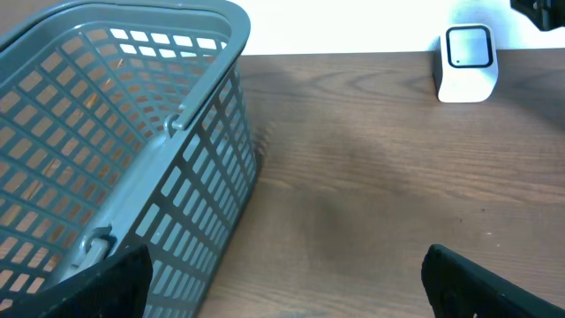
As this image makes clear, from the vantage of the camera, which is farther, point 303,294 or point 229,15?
point 303,294

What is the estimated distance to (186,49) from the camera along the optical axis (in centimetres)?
36.3

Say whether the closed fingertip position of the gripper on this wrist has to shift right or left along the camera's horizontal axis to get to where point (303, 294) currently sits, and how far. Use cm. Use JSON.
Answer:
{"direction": "right", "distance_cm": 2.7}

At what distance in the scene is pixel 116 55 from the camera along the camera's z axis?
1.373 ft

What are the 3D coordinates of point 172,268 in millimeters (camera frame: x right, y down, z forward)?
(-113, 111, 288)

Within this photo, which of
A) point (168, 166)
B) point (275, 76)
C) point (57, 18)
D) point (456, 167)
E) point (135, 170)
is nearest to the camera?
point (168, 166)

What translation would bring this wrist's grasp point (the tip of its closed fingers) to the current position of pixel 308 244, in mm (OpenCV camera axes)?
(37, 95, 339)

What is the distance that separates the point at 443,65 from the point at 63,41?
58.5 cm

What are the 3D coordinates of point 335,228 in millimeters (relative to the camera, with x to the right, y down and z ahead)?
(79, 106, 442)

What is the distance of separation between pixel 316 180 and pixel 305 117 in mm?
142

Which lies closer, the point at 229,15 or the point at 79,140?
the point at 229,15

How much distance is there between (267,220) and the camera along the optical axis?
465mm

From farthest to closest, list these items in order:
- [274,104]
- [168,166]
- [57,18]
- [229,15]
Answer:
[274,104] > [57,18] > [229,15] > [168,166]

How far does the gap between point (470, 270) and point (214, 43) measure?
1.113 ft

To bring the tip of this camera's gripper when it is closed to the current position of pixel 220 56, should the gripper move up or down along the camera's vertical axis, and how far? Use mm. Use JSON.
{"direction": "up", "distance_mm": 125}

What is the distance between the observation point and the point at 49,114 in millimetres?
379

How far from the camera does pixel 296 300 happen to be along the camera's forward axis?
15.60 inches

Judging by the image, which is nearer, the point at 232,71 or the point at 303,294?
the point at 232,71

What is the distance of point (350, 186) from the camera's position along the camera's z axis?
0.475 m

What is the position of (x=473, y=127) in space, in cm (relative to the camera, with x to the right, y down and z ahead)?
(33.1, -5.5, 49.9)

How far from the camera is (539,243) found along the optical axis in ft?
1.272

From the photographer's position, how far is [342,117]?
554 mm

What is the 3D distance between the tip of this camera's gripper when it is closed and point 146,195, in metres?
0.137

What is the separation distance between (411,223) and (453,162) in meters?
0.131

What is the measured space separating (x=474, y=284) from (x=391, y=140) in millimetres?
465

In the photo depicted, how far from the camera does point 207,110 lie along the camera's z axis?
0.246m
